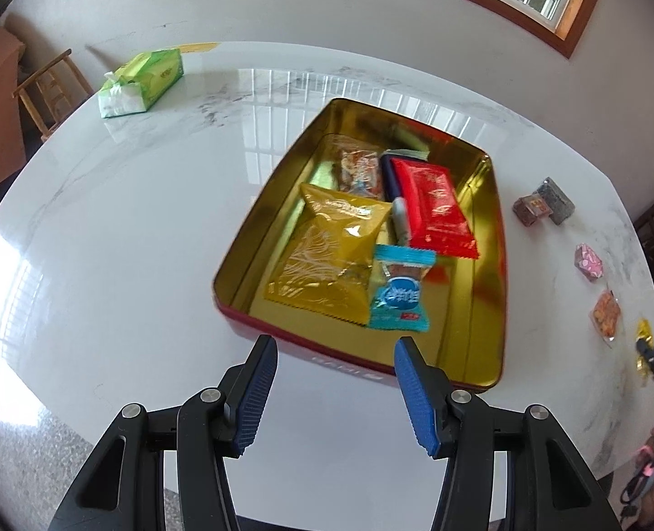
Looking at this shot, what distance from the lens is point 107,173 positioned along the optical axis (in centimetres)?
23.3

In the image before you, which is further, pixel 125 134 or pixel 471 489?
pixel 125 134

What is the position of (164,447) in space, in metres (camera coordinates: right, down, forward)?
(-0.050, 0.055, 0.061)

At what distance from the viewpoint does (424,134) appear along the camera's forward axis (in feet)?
0.827

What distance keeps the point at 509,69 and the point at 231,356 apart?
1.306m

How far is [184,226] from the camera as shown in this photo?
0.693 ft

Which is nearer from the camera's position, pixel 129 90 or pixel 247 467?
pixel 247 467

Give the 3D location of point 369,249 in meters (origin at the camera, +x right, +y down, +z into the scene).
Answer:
(0.029, -0.011, 0.193)

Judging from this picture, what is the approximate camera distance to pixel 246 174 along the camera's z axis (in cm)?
24.6

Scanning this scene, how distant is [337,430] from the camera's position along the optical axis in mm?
153

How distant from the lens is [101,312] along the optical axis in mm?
165

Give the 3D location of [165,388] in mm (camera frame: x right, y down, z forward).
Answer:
(-108, 81, 150)

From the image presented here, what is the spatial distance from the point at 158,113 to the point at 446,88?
50.7 centimetres

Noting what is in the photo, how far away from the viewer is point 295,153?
0.201 m

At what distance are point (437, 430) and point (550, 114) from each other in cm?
145.9

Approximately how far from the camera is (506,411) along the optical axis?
0.218 ft

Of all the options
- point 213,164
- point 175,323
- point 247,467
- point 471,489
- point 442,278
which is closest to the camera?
point 471,489

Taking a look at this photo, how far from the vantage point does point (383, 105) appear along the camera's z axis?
13.59 inches

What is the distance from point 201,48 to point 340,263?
2.005 feet

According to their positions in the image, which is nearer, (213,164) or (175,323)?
(175,323)

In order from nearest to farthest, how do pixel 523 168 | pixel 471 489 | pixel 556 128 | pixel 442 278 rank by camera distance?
1. pixel 471 489
2. pixel 442 278
3. pixel 523 168
4. pixel 556 128

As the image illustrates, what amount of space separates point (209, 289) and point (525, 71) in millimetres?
1324

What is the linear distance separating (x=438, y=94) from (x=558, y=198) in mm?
281
